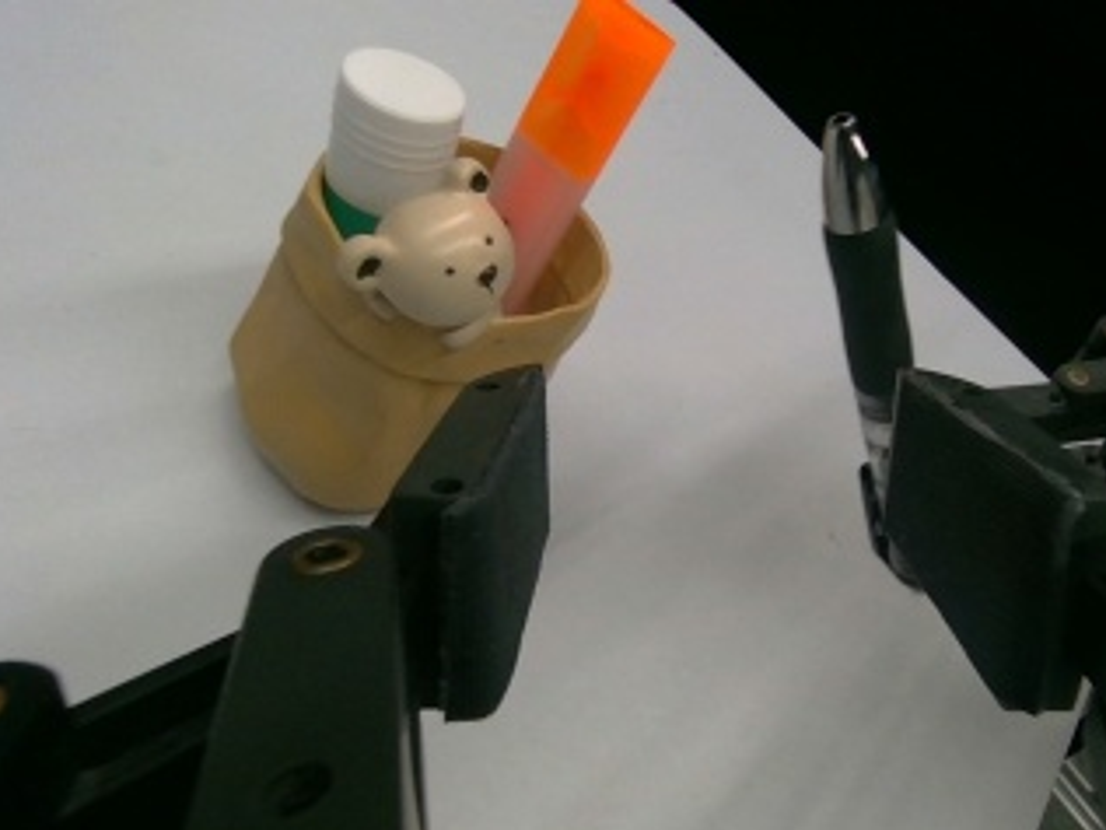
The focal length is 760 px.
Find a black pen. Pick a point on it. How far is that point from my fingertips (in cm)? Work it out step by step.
Where the fingertips would meet: pixel (735, 433), depth ≈ 11.2 cm
Black pen: pixel (866, 299), depth ≈ 12.6 cm
Ahead = object depth - fingertip depth = 12.6 - 11.2 = 1.4 cm
Right of the fingertips ≈ 2.3 cm
Down from the fingertips ≈ -2.2 cm
Total distance = √(ahead² + right² + down²) = √(1.4² + 2.3² + (-2.2)²) = 3.5 cm
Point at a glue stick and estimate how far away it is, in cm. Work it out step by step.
Location: (386, 124)
Opposite edges: (332, 136), (457, 151)
Apparent span = √((457 - 332)² + (151 - 136)²) = 126 px
Physical span ≈ 2.5 cm
Distance from the camera = focal length · physical span / apparent span = 760 · 2.5 / 126 = 15.1 cm
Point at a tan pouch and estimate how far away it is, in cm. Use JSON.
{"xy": [386, 376], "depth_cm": 17.1}
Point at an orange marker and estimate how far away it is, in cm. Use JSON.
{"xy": [575, 120], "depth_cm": 18.6}
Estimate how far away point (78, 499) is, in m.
0.178
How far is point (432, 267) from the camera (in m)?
0.143
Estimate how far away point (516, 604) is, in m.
0.088
